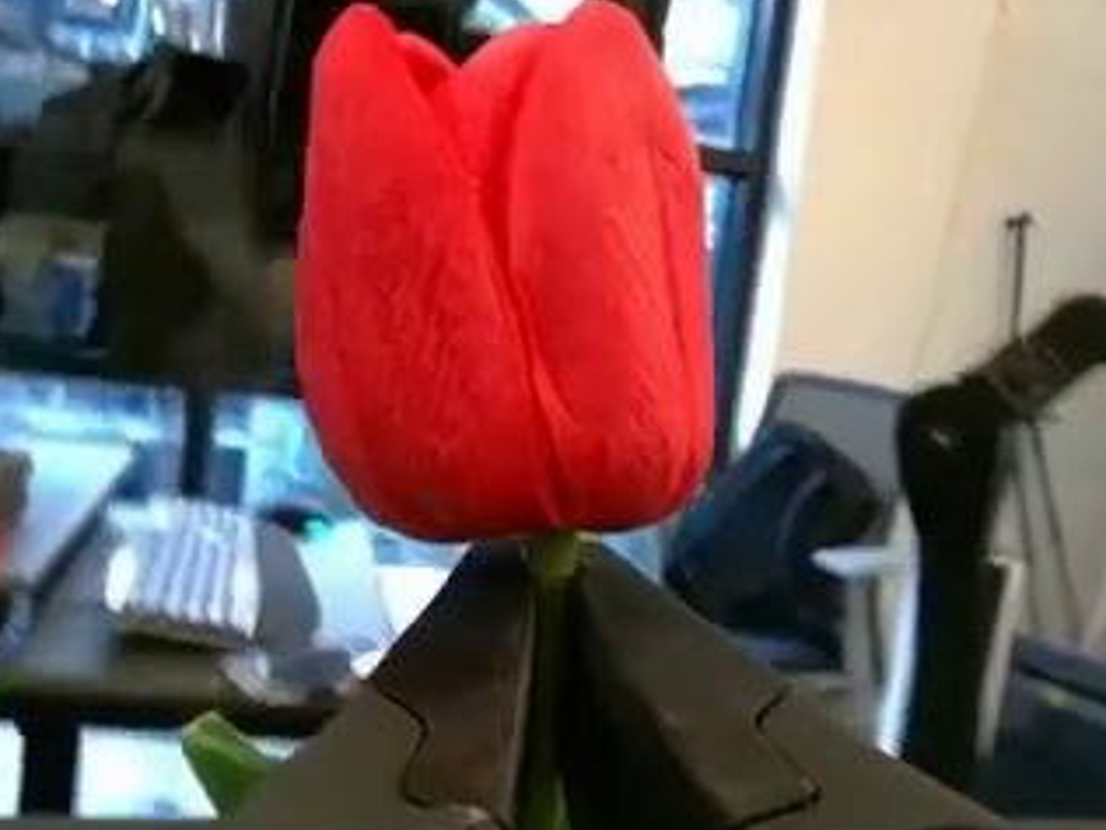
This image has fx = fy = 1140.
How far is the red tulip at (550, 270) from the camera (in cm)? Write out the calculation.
Physical span ~ 3.5 cm
Edge pixels: (294, 275), (703, 268)
Span in pixels = sqrt((703 - 294)**2 + (275 - 268)**2) = 409 px
Distance = focal length * physical span / span in pixels = 1140 * 3.5 / 409 = 9.8 cm
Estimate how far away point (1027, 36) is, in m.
2.954
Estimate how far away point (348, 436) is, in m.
0.095
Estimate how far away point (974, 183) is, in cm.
301.9
